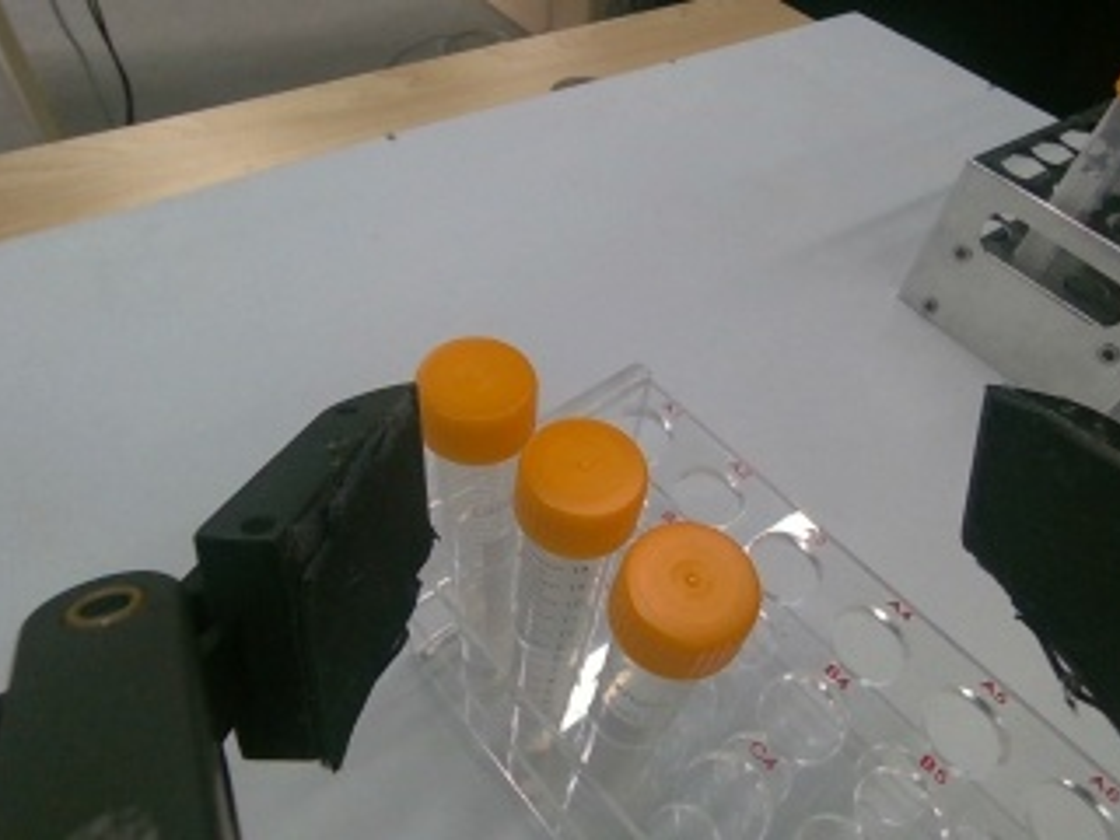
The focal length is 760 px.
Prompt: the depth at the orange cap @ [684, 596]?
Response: 0.107 meters

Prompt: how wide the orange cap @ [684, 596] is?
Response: 0.020 meters

